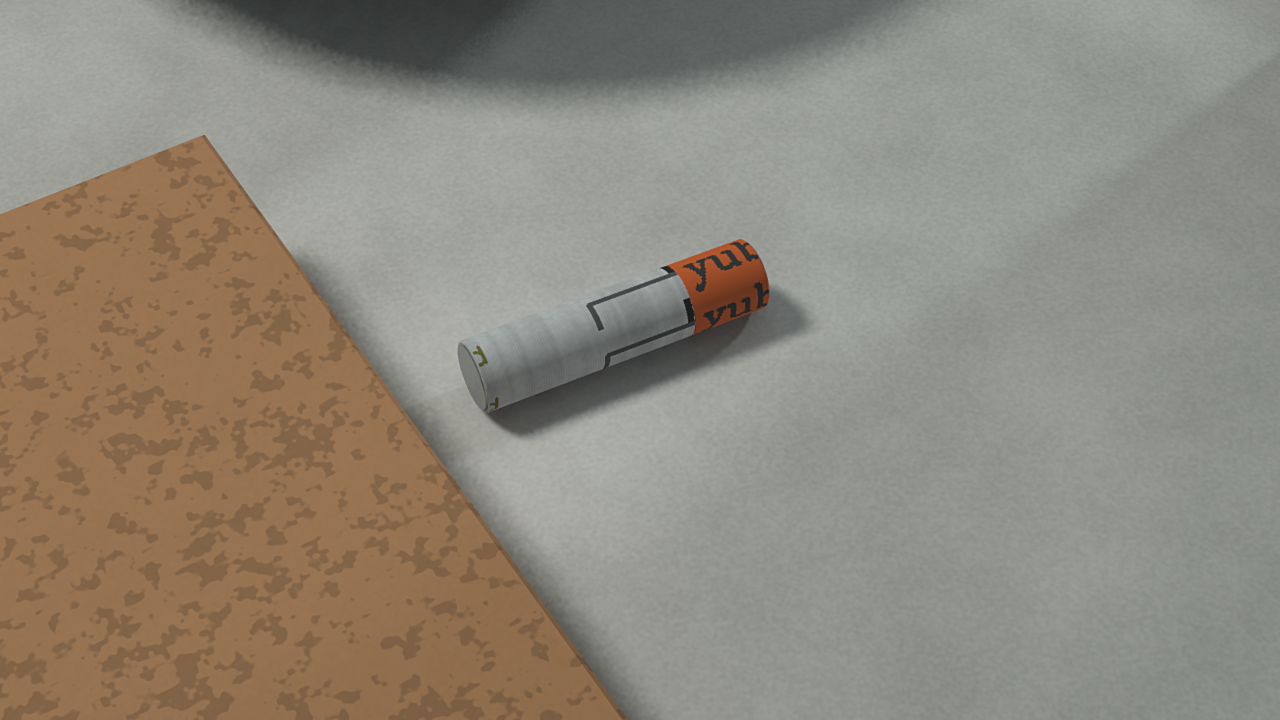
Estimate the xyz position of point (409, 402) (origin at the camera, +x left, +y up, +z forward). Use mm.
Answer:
(32, -6, 262)

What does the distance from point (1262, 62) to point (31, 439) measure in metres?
0.203

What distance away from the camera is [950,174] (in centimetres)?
29.3

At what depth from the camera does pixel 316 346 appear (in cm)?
24.0

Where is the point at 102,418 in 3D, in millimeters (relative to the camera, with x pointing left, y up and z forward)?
(66, -7, 232)

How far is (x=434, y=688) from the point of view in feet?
0.682

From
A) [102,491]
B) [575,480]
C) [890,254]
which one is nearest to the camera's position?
[102,491]

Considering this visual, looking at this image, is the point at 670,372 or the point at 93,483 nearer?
the point at 93,483

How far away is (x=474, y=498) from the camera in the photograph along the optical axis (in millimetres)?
251

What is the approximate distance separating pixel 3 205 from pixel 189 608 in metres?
0.099

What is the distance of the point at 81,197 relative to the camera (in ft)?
0.845

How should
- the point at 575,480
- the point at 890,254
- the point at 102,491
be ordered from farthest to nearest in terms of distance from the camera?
the point at 890,254 > the point at 575,480 > the point at 102,491

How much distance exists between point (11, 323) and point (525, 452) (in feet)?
0.225

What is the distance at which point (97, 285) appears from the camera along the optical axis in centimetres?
24.7

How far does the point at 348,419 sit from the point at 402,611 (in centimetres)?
2.9

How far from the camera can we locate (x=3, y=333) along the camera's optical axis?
24.1 cm

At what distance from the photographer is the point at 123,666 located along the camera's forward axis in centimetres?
20.9

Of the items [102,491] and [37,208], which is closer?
[102,491]

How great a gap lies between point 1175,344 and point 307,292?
0.401 ft

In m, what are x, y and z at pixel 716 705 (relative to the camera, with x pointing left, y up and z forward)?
(-0.009, -0.042, 0.231)

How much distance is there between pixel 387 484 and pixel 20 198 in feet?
0.318

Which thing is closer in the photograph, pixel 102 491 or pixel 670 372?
pixel 102 491

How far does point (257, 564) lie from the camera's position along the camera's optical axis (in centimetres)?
21.8
